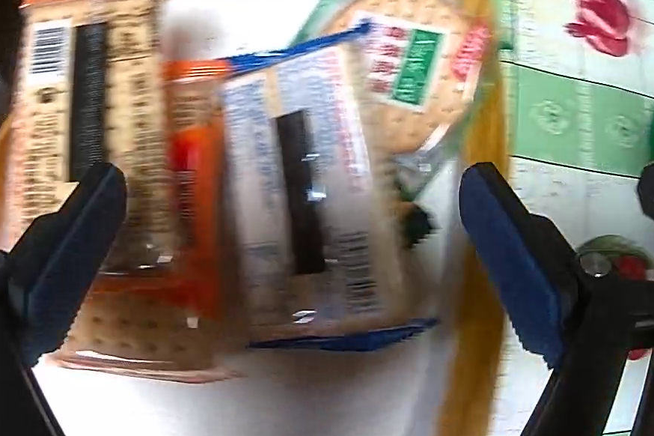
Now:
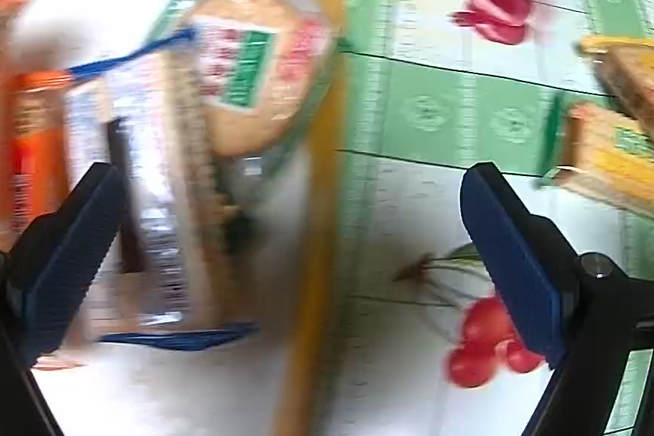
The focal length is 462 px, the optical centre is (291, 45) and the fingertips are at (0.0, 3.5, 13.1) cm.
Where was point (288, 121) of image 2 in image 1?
[455, 119]
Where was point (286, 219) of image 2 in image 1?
[445, 216]
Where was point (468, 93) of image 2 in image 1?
[585, 100]
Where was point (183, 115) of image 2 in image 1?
[366, 110]
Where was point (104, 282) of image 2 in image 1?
[271, 285]
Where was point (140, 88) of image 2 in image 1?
[321, 81]
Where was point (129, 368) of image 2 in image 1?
[278, 374]
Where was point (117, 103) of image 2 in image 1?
[294, 96]
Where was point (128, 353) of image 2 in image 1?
[277, 358]
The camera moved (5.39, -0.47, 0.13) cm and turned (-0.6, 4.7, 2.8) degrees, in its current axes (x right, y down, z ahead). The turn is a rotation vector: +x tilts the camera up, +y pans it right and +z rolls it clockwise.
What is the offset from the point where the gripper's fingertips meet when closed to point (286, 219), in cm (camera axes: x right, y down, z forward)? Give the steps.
Same point in image 1: (445, 216)
Lens distortion: too large to triangulate
Estimated depth ≈ 18.3 cm
Right of the camera ≈ -0.2 cm
Down from the camera ≈ 7.3 cm
Offset = (right, down, depth) − fingertips = (-0.2, 7.3, 18.3) − (0.0, 3.5, 13.1) = (-0.2, 3.8, 5.2) cm
If I closed now, would that point be between the fingertips? no
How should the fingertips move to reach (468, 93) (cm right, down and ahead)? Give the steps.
Same point in image 1: (585, 100)
Lens distortion: too large to triangulate
Estimated depth ≈ 23.1 cm
Right of the camera ≈ 9.4 cm
Down from the camera ≈ 2.5 cm
Offset = (right, down, depth) − fingertips = (9.4, 2.5, 23.1) − (0.0, 3.5, 13.1) = (9.4, -1.0, 10.0) cm
If I closed now, would that point be between the fingertips? no
